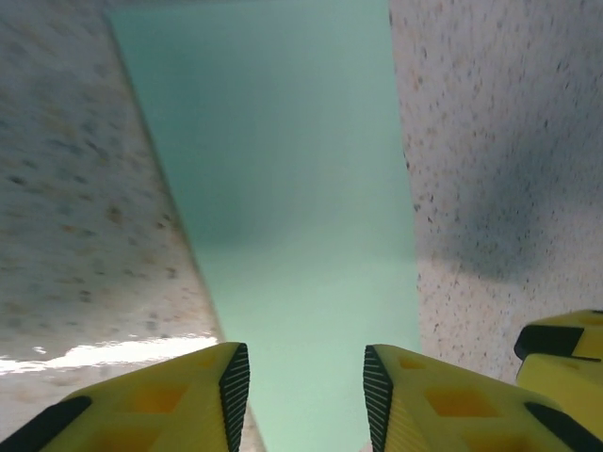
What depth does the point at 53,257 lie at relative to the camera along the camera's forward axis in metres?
0.097

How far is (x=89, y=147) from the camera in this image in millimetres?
96

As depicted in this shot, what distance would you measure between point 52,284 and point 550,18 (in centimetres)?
25.3

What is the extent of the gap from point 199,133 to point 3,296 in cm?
6.7

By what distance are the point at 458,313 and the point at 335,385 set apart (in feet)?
0.282

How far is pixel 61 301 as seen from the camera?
0.100 meters

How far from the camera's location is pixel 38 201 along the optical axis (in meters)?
0.093

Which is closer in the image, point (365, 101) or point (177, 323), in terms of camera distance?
point (177, 323)

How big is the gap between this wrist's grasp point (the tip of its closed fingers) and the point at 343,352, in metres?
0.076

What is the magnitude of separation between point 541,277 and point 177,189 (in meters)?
0.251

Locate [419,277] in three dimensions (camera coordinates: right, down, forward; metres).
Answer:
(0.058, 0.025, 0.180)

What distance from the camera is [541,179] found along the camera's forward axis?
0.222 m

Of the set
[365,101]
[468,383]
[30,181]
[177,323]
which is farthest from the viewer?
[365,101]

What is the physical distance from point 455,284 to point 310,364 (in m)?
0.095

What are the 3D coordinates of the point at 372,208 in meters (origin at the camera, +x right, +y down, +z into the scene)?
(0.030, -0.007, 0.154)

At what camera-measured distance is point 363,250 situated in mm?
156

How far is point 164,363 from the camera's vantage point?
75mm

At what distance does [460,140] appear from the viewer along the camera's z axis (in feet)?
0.571

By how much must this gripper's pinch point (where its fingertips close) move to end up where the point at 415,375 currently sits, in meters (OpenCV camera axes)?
(0.021, -0.005, -0.022)

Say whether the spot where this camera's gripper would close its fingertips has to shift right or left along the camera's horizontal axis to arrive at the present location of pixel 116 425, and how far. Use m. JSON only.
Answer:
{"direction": "left", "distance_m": 0.030}

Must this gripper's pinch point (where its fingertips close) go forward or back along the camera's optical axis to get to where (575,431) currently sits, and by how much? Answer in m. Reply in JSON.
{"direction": "back", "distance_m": 0.040}

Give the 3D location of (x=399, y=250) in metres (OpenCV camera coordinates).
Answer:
(0.045, 0.011, 0.168)

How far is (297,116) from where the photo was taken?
0.126 metres

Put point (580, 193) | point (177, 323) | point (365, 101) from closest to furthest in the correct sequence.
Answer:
point (177, 323)
point (365, 101)
point (580, 193)

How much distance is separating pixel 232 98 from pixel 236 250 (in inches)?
1.95

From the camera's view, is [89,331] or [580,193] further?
[580,193]

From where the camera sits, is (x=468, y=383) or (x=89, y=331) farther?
(x=89, y=331)
